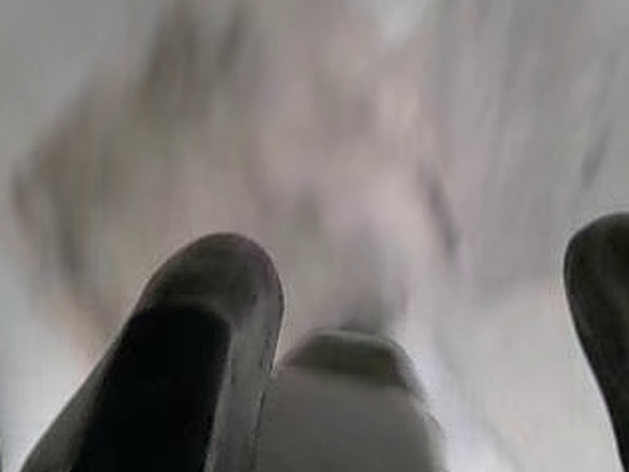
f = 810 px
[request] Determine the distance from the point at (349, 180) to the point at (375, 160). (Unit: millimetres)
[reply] 23
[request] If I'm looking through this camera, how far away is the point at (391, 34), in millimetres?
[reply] 578
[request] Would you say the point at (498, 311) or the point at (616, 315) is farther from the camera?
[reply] point at (498, 311)
